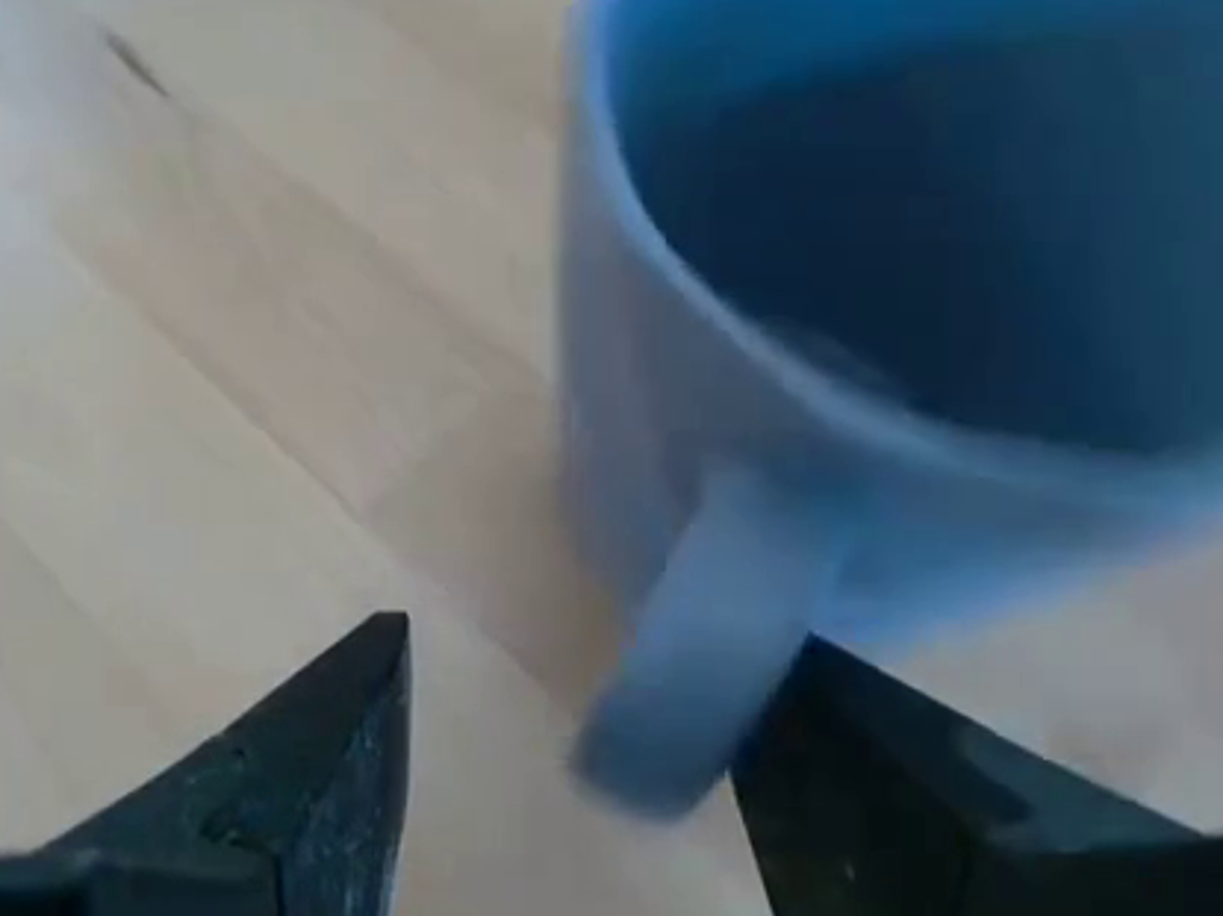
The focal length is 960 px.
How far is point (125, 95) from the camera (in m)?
0.221
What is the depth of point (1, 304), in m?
0.197
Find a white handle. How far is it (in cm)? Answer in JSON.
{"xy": [723, 625], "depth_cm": 8.5}
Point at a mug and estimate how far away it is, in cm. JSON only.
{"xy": [1024, 325], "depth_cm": 14.1}
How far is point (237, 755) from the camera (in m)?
0.071
